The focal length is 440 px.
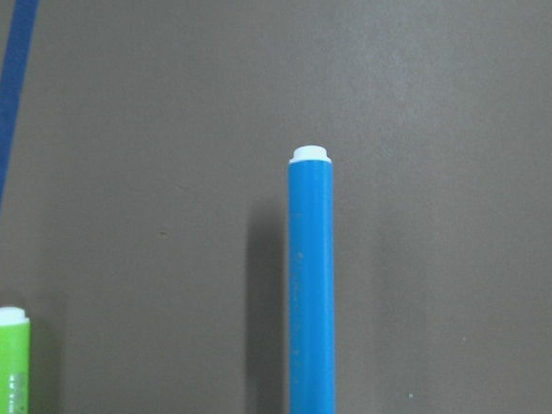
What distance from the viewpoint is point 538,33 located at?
211mm

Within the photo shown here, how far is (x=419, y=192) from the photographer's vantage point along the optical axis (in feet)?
0.65

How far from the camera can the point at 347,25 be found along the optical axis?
205 mm

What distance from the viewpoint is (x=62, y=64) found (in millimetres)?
195

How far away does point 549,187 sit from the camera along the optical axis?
20.2 cm

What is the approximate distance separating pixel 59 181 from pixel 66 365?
7.7cm

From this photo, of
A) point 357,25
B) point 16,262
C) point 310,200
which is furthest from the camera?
point 357,25

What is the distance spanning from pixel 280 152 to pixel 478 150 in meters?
0.09

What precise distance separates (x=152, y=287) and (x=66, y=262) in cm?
3.8

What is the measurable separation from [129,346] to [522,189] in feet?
0.61

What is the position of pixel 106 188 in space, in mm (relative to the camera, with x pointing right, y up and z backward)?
(-73, 8, -190)

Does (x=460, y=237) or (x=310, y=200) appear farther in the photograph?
(x=460, y=237)

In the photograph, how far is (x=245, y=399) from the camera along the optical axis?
18.3 cm

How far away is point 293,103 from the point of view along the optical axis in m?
0.20

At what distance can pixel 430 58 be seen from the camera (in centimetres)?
20.6

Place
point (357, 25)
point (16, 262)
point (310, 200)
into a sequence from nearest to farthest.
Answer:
point (310, 200) → point (16, 262) → point (357, 25)

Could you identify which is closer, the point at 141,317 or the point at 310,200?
the point at 310,200

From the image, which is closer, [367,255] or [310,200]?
[310,200]

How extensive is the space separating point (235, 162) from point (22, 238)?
3.74 inches

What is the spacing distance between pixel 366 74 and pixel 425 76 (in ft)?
0.09

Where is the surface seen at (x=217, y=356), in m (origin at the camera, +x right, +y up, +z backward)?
(-0.025, -0.063, -0.184)

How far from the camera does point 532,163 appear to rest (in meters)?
0.20

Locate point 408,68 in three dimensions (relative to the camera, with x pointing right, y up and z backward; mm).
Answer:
(61, 64, -205)
